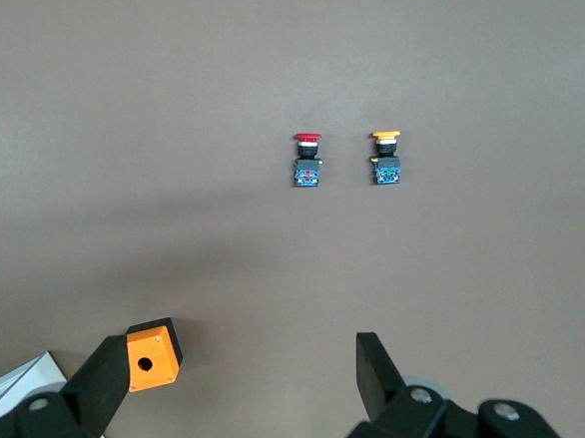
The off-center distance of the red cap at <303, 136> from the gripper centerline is seven centimetres to the right.
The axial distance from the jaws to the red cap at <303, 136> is forty-one centimetres.
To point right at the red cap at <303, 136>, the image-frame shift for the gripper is up.
